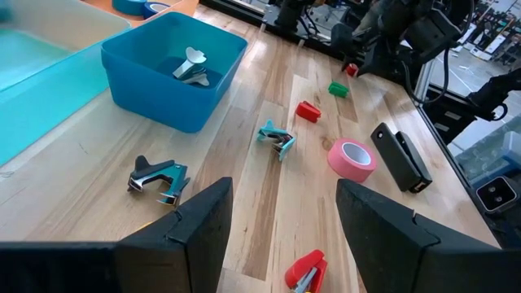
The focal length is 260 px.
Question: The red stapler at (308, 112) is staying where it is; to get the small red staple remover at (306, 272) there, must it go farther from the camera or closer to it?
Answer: Farther

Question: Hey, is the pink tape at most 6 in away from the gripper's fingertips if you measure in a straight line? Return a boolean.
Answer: False

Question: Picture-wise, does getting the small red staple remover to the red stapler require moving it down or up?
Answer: Up

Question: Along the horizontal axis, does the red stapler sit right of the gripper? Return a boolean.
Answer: True

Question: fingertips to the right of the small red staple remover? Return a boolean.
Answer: False

